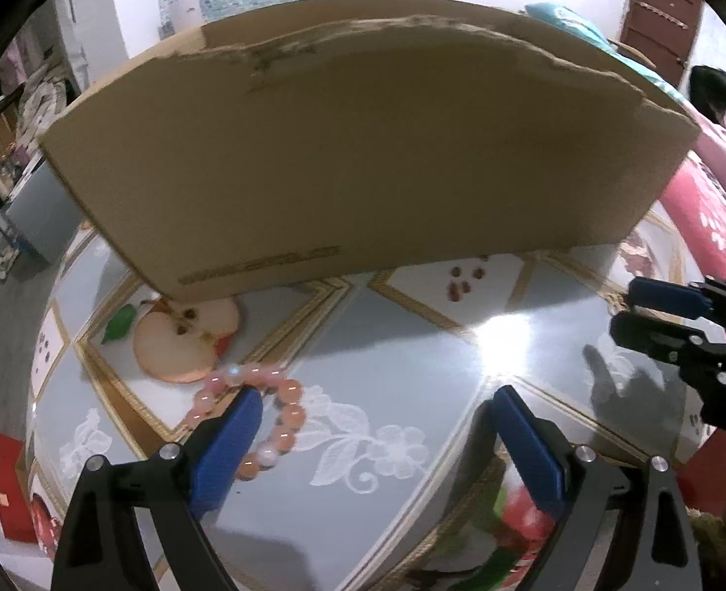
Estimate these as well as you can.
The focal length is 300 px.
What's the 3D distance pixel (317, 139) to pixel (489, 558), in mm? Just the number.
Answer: 162
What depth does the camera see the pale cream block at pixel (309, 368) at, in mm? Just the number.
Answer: No pale cream block in this image.
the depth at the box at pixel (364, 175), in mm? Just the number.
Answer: 93
